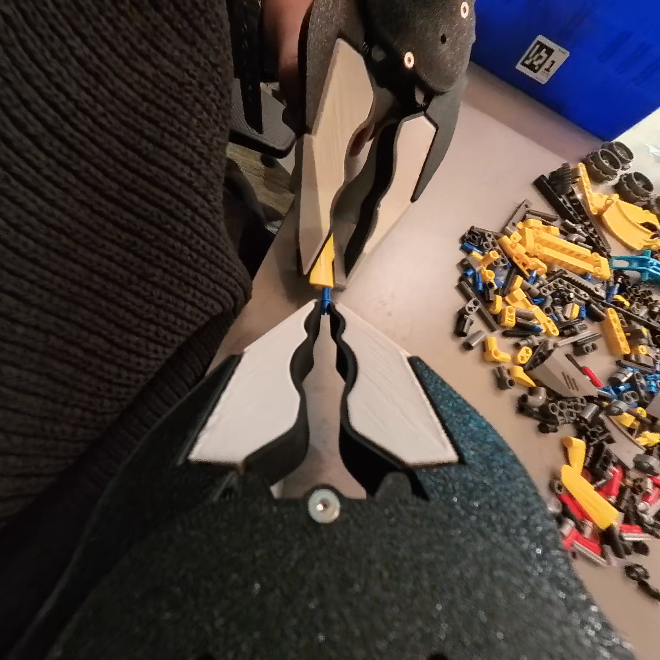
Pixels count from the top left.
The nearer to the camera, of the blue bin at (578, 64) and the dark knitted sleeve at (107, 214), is the dark knitted sleeve.
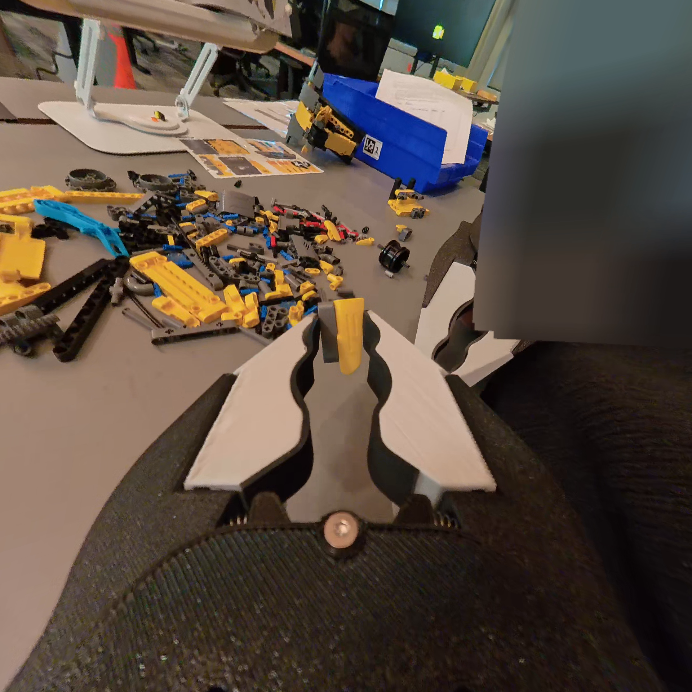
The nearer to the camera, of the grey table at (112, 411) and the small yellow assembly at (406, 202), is the grey table.
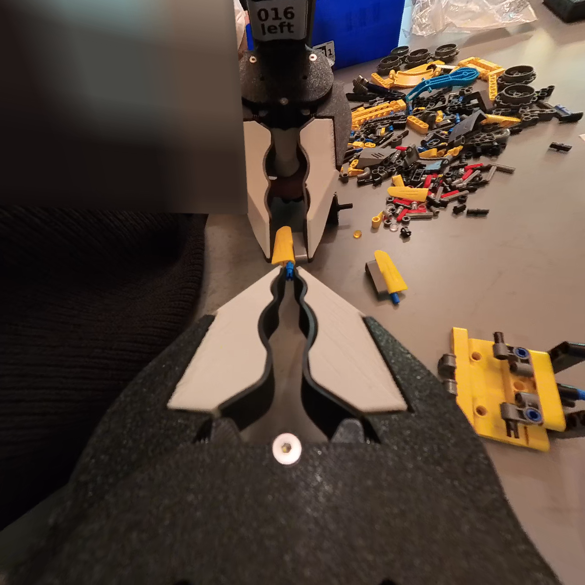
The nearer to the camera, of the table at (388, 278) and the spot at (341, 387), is the spot at (341, 387).
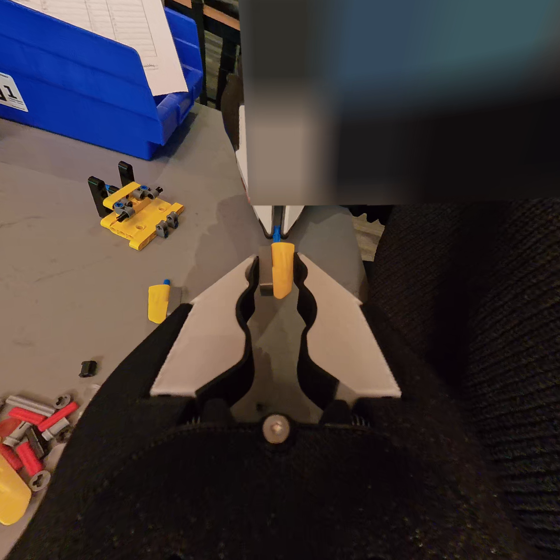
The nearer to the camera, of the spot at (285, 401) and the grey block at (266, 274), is the grey block at (266, 274).
